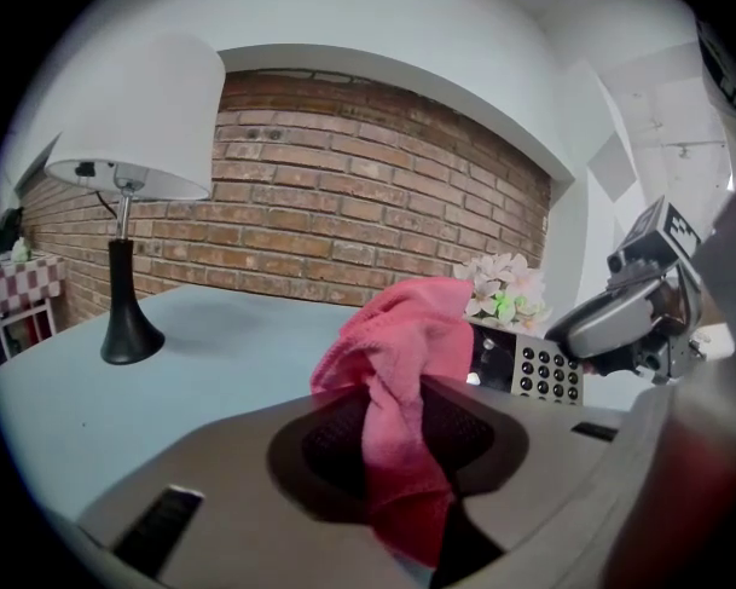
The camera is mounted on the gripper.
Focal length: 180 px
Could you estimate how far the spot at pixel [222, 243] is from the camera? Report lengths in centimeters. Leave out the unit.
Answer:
41.3
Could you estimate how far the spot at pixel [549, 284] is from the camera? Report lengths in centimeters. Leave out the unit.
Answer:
54.2
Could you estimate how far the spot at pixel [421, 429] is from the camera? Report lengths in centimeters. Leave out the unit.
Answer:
8.9
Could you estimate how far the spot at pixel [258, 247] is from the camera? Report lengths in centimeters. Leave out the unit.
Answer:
43.1
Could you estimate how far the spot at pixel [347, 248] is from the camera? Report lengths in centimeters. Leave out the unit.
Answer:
46.6
